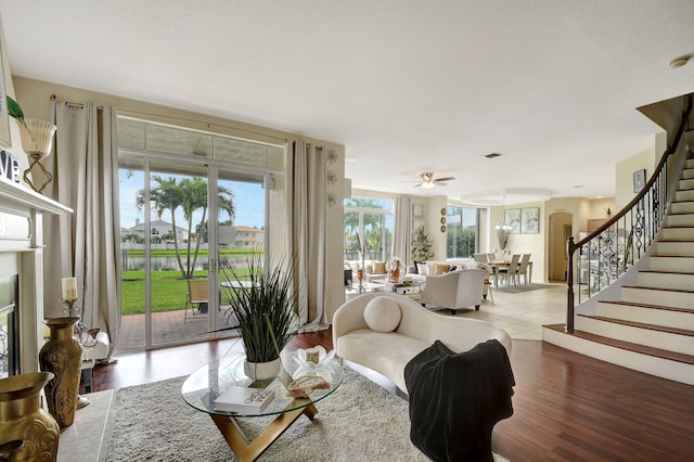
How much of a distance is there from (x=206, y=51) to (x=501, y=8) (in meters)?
2.12

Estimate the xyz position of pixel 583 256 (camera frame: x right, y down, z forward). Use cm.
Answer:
(635, 68, 861)

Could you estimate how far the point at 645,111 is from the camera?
379cm

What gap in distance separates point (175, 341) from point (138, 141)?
7.69ft

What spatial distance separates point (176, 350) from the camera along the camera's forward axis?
363cm

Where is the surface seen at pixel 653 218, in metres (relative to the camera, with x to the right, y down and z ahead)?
(4.14, -0.17, 4.34)

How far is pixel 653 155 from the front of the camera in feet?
16.3

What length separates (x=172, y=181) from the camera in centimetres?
385

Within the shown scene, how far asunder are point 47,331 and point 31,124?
1.47 metres

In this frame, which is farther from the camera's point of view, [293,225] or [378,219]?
[378,219]

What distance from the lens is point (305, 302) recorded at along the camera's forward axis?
4469 millimetres

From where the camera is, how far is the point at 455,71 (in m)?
2.75

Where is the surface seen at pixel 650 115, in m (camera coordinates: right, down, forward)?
(3.69, -1.40, 3.91)

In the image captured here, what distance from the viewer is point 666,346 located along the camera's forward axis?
10.4ft

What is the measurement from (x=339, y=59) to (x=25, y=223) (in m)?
2.39

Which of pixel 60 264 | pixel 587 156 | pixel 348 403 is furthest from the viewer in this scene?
pixel 587 156

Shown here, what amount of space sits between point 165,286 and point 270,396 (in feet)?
9.00

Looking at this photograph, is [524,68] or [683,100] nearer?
[524,68]

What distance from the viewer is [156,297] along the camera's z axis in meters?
3.77

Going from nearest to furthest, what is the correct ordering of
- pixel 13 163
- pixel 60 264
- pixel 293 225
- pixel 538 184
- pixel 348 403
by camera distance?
pixel 13 163 < pixel 348 403 < pixel 60 264 < pixel 293 225 < pixel 538 184

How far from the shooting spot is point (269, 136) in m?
4.31

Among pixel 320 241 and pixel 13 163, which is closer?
pixel 13 163

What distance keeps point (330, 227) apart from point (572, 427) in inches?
138
